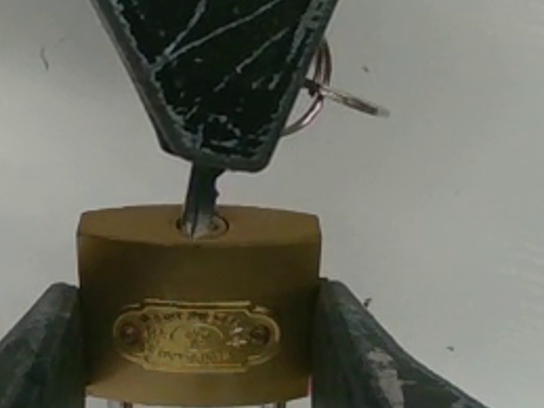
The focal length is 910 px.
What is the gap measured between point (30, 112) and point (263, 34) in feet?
0.982

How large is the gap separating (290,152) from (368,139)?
30 millimetres

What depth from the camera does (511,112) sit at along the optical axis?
1.063ft

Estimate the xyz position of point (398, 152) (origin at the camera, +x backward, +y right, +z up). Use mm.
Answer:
(-336, 46, 19)

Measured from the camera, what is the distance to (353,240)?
1.126 feet

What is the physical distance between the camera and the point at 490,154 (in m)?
0.327

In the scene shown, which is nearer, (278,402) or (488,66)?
(278,402)

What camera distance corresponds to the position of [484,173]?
328 mm

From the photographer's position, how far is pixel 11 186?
0.387 m

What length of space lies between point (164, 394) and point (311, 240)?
1.35 inches

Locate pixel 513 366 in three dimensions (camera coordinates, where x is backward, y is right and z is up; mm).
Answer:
(-328, 85, -57)

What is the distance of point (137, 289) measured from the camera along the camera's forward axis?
13.4 cm

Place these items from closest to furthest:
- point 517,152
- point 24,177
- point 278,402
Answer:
point 278,402 → point 517,152 → point 24,177

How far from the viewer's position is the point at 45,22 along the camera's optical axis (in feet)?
1.237

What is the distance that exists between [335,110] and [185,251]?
0.218 metres

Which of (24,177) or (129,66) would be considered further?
(24,177)

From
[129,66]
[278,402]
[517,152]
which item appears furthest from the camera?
[517,152]

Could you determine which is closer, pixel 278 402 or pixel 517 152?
pixel 278 402

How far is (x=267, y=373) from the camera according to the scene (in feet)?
0.471

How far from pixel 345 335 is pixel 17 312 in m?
0.298

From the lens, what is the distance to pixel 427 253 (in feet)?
1.100

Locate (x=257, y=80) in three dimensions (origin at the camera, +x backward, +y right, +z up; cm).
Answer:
(-10.4, -0.2, 1.4)
